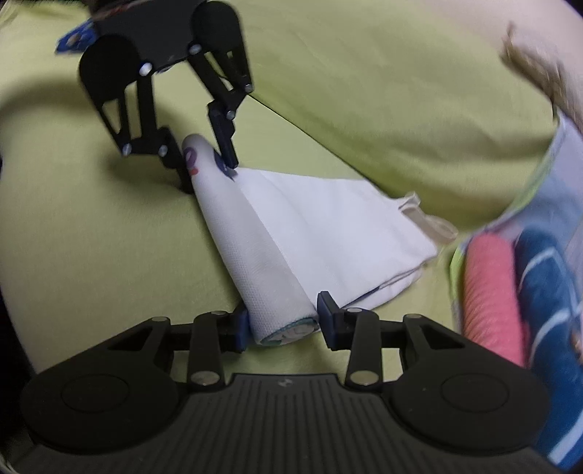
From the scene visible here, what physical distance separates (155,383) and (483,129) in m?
0.55

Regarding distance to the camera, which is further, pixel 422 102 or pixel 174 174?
pixel 422 102

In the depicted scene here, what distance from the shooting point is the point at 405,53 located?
0.40 m

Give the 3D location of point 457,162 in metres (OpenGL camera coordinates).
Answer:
(0.318, 0.132, -0.424)

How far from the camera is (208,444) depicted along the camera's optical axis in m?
0.04

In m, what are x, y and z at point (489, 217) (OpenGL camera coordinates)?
(0.396, 0.032, -0.421)

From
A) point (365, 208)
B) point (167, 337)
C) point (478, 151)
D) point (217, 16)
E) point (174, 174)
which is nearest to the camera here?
point (167, 337)

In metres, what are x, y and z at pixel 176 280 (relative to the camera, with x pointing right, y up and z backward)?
(-0.069, -0.030, -0.160)

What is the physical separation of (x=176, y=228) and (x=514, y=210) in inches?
21.16

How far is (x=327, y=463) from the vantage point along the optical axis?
0.03 metres

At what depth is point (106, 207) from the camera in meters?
0.16

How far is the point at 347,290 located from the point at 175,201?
15.1 centimetres

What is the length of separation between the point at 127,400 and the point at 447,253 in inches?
22.16

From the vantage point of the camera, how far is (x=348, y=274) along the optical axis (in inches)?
8.68

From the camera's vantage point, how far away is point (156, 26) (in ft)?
0.42

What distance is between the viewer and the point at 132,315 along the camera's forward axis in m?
0.13

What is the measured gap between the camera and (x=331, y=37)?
451 millimetres

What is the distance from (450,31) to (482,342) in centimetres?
55.1

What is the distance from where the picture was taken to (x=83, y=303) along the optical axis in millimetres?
117

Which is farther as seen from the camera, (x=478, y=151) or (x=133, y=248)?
(x=478, y=151)

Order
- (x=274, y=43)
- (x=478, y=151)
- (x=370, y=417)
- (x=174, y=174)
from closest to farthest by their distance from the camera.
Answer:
(x=370, y=417) < (x=174, y=174) < (x=478, y=151) < (x=274, y=43)

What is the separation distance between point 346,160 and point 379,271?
349mm

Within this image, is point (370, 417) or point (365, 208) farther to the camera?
point (365, 208)
